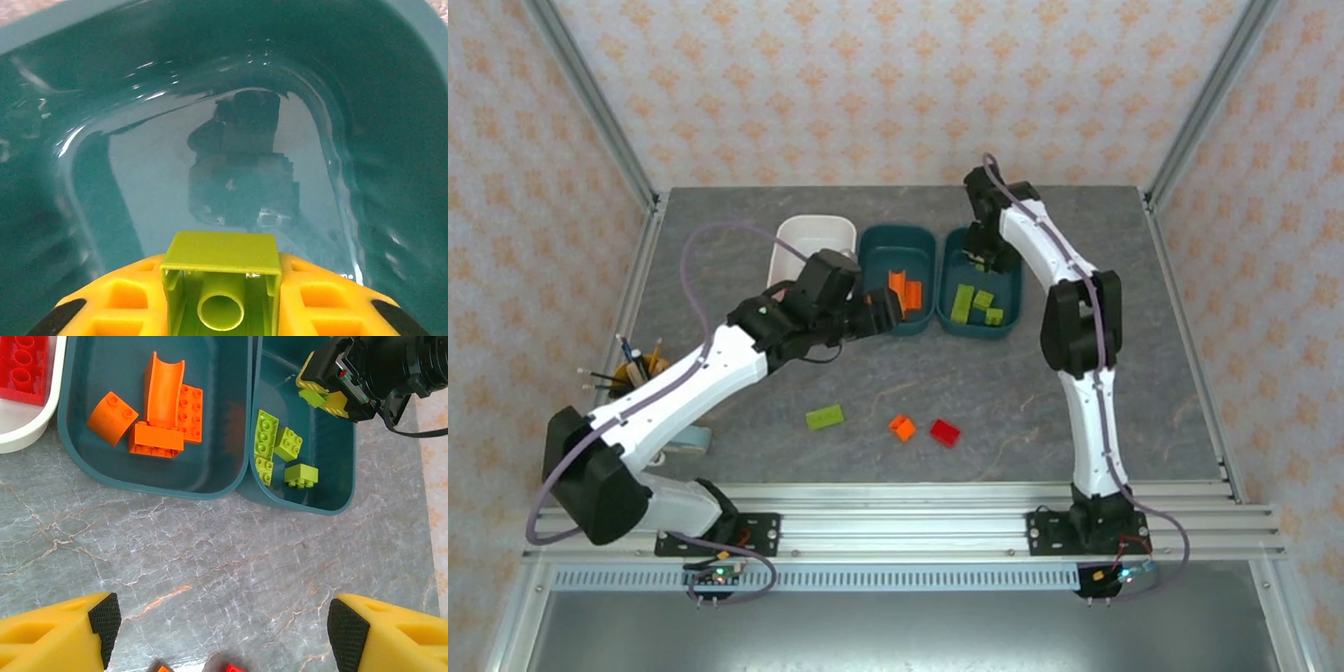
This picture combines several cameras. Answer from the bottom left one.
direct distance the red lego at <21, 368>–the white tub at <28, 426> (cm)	7.3
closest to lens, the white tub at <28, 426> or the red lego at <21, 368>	white tub
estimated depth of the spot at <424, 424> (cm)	60.5
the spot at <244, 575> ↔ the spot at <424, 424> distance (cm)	57.0
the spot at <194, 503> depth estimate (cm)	30.9
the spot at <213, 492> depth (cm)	24.9
